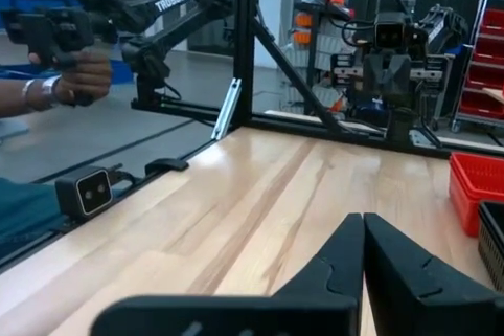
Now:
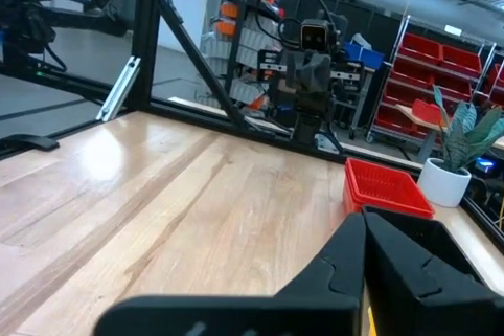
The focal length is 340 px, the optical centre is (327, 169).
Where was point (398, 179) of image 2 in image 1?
out of view
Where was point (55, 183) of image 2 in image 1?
[193, 199]
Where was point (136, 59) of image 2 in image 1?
[238, 80]
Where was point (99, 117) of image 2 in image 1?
[214, 136]
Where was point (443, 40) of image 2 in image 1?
out of view
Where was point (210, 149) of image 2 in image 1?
[311, 155]
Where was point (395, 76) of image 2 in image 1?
[479, 59]
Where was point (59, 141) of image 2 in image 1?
[188, 162]
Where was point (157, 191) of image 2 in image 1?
[273, 199]
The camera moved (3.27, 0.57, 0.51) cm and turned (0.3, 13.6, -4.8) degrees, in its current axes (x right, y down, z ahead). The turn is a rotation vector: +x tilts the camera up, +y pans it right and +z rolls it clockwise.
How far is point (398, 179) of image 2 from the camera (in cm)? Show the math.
Same point in image 1: out of view, so can't triangulate
Depth ≈ 57.6 cm
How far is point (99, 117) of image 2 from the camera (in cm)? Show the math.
Same point in image 1: (214, 136)
Lens distortion: small
With the camera's turn undone = (214, 136) rotated by (-0.3, -13.6, 4.8) degrees = (119, 120)
Parallax in x = 119 - 99 = 20 px
Pixels from centre = 119 - 327 = -208 px
Depth = (focal length × move right - pixels from centre × move ahead) / parallax = (340 × 3.27 - (-208) × 0.51) / 20 = (1111.8 - (-106.08)) / 20 = 1217.88 / 20 = 60.9 cm
